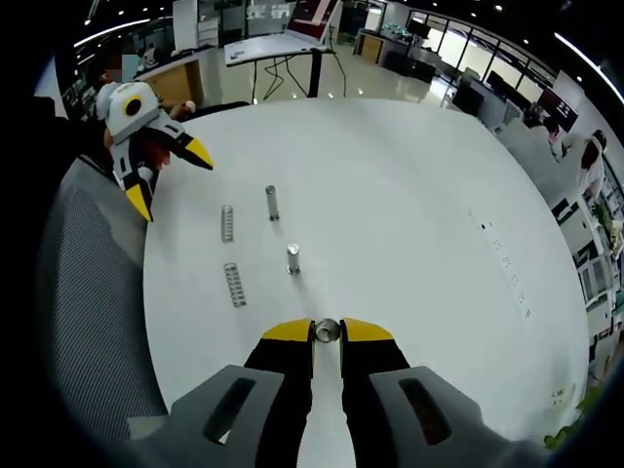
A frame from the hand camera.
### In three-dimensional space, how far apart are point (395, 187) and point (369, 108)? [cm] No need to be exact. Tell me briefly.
Going straight from point (395, 187) to point (369, 108) covers 30 centimeters.

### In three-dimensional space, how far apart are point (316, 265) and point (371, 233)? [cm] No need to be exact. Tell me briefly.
Going straight from point (316, 265) to point (371, 233) covers 9 centimeters.

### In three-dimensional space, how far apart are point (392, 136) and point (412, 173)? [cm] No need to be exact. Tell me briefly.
Going straight from point (392, 136) to point (412, 173) covers 13 centimeters.

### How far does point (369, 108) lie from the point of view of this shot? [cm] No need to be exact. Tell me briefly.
The z-distance from the camera to point (369, 108) is 49 centimeters.

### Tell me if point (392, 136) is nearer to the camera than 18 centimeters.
no

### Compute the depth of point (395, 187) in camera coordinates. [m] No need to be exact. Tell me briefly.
In this image, the depth of point (395, 187) is roughly 0.34 meters.

